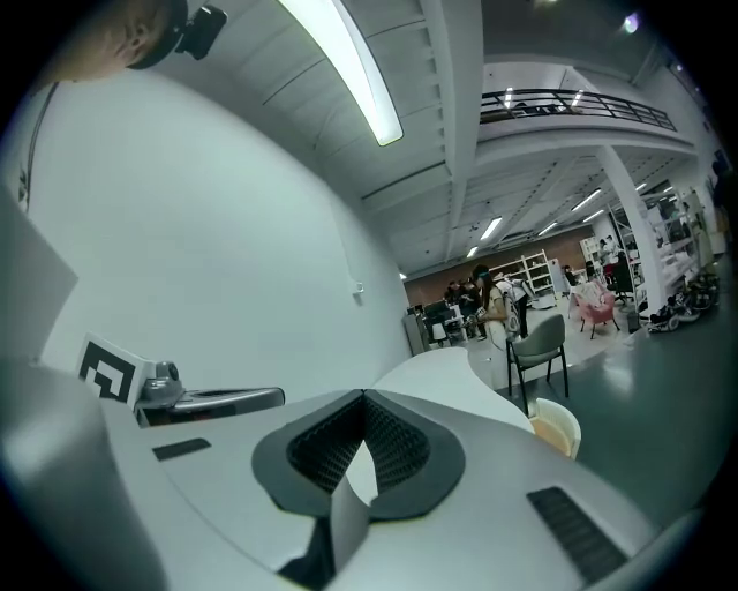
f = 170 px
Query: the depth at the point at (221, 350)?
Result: 33.5 cm
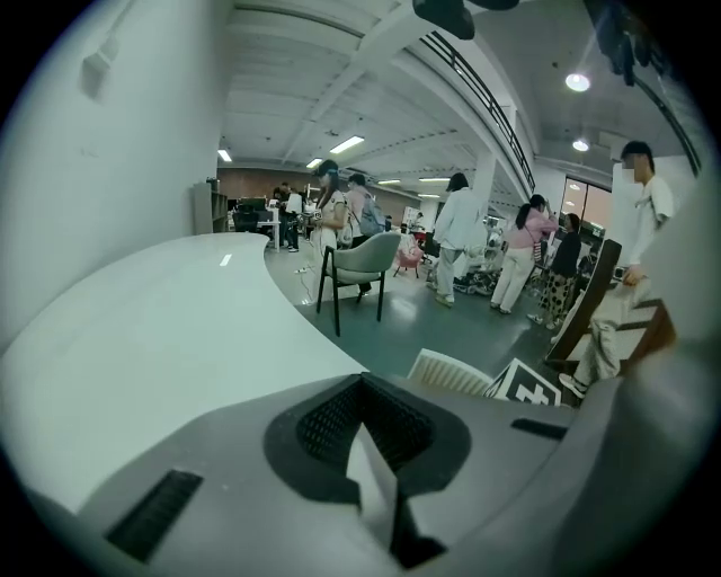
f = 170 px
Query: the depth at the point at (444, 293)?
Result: 198.7 cm
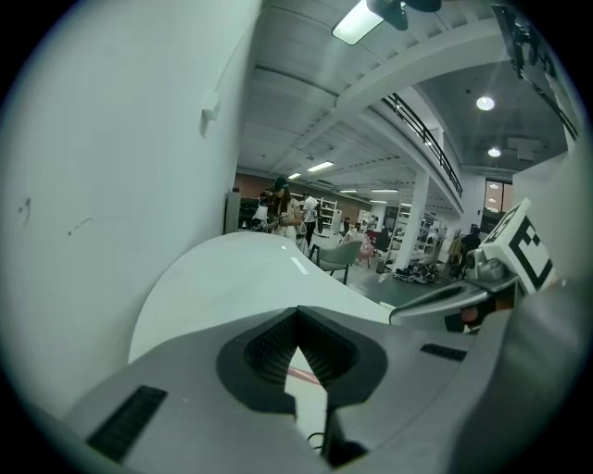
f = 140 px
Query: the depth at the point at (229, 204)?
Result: 142.3 cm
